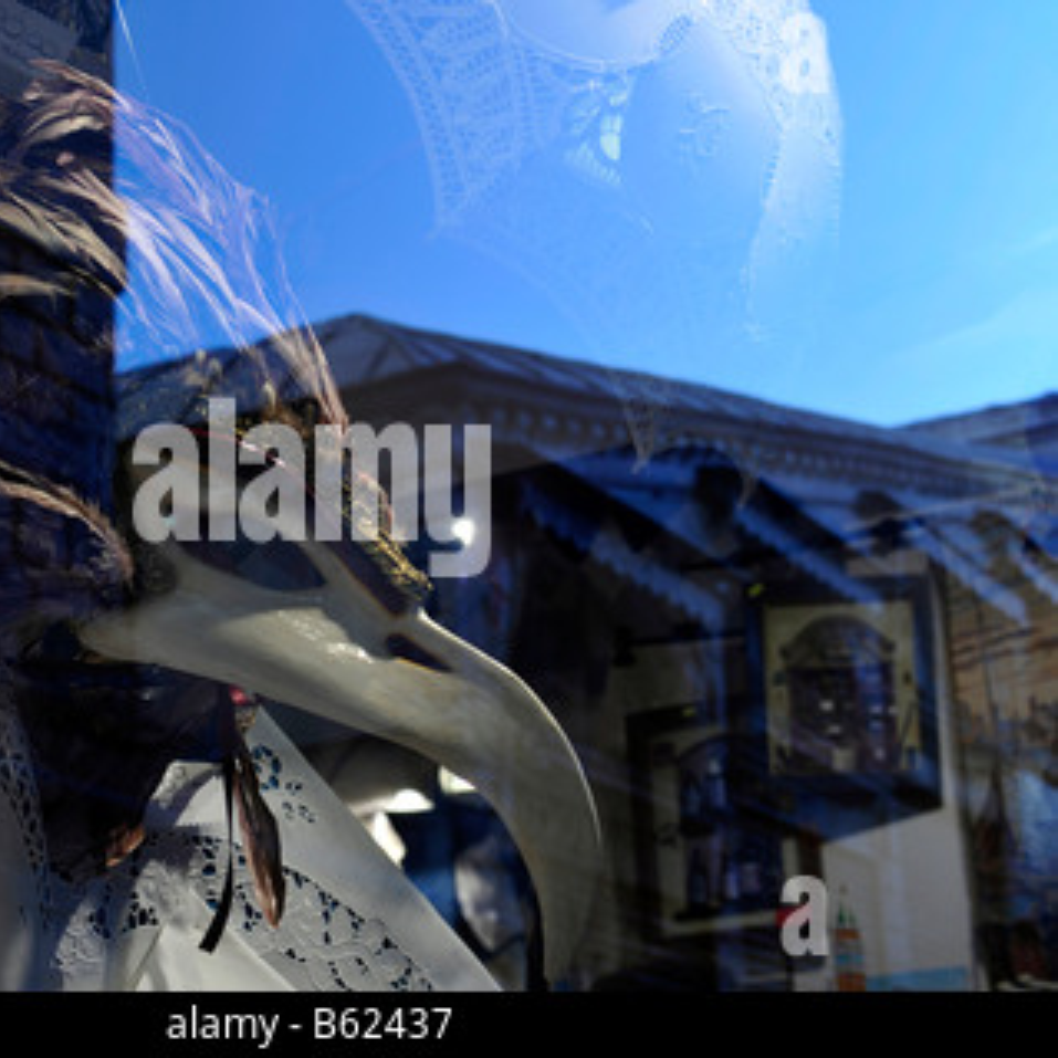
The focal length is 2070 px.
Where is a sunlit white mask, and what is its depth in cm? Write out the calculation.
Position in the image: (373, 681)
Edge pixels: (140, 475), (598, 834)
Size in the image = sqrt((598 - 140)**2 + (834 - 475)**2) = 582 px
True size ~ 25.0 cm
Distance from the camera = focal length * true size / size in the image = 2070 * 25.0 / 582 = 88.9 cm
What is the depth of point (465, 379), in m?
0.974
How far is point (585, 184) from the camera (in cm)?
97.6
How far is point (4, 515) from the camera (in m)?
0.873
